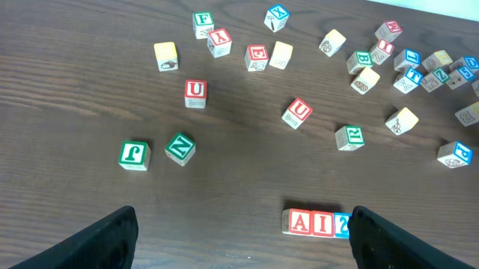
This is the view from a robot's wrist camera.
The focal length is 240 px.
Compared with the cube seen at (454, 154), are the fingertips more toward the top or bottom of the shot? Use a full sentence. The fingertips are closer to the bottom edge than the cube seen at (454, 154).
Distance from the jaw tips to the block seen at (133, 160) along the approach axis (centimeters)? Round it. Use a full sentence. Only counting the approach direction, the block seen at (133, 160) is forward of the fingertip plane by 18 cm.
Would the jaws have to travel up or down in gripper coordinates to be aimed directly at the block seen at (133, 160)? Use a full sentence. For pointing at the block seen at (133, 160), the required vertical shift in the gripper's own frame is down.
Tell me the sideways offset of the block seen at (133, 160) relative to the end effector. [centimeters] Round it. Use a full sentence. The left/right gap between the gripper fingers and the block seen at (133, 160) measures 13 cm left.
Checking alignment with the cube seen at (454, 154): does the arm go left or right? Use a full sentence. For alignment with the cube seen at (454, 154), the direction of travel is right.
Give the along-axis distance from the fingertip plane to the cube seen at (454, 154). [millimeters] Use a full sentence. Counting only the direction the gripper points, the cube seen at (454, 154) is ahead of the jaw tips by 263 mm.
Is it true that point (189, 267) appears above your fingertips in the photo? No.
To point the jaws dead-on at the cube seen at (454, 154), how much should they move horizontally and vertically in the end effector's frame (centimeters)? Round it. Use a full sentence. To line the gripper up with the cube seen at (454, 154) in its own frame, it should move 34 cm right and 13 cm down.
